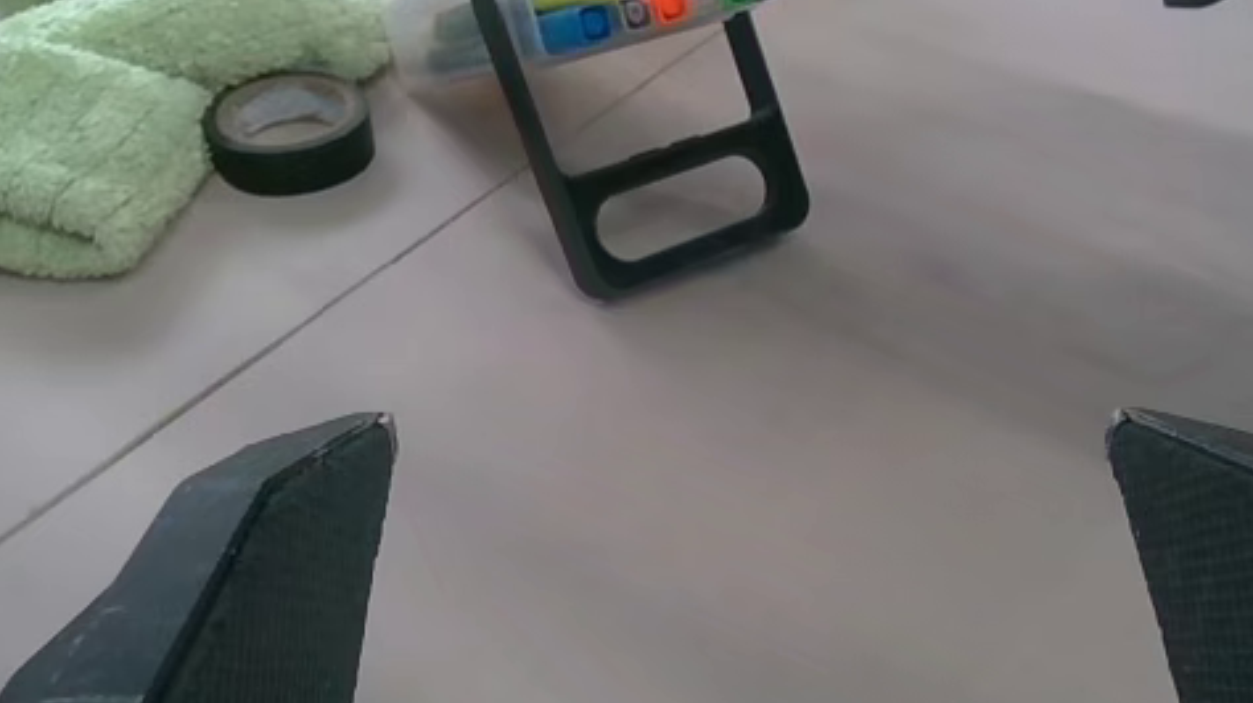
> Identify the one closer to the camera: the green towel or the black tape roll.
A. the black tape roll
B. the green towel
B.
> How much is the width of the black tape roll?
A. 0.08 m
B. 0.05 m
B.
